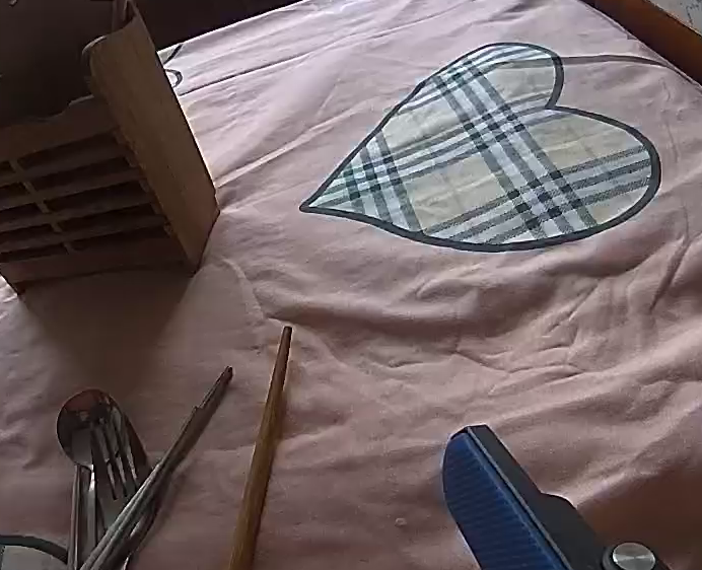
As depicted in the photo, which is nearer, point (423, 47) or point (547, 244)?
point (547, 244)

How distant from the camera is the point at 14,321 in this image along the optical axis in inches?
13.70

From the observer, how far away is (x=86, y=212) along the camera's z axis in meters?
0.320

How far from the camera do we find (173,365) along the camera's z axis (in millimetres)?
290

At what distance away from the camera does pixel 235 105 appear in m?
0.481

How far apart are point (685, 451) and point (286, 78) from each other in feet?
1.356

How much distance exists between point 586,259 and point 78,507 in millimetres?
245

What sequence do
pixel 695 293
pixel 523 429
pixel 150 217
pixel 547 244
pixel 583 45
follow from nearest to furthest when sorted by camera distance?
pixel 523 429 < pixel 695 293 < pixel 547 244 < pixel 150 217 < pixel 583 45

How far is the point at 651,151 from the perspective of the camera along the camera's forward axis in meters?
0.302

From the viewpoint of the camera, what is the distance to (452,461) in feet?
0.394

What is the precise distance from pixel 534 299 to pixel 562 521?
0.586ft

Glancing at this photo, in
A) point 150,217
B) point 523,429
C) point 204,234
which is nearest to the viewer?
point 523,429

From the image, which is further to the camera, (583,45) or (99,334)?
(583,45)

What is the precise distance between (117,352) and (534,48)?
1.103ft

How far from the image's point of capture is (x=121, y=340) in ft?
1.026

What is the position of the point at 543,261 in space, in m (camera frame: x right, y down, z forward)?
(0.087, -0.010, 0.273)

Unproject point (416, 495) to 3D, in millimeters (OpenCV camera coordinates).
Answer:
(25, 72, 209)

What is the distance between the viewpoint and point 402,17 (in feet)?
1.704

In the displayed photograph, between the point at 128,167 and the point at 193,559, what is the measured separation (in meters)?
0.192

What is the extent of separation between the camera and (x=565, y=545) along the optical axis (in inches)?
3.34

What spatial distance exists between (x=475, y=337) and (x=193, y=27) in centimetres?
130.7

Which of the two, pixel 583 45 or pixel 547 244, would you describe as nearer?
pixel 547 244

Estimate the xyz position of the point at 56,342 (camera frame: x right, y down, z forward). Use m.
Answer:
(-0.163, 0.034, 0.322)
